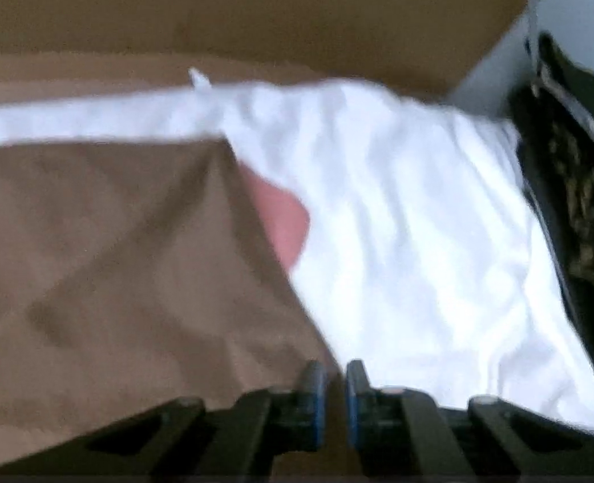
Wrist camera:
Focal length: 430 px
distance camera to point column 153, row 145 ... 19.5 centimeters
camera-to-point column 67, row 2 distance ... 21.3 centimeters
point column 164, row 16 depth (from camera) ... 24.1 centimeters
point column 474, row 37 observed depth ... 27.9 centimeters
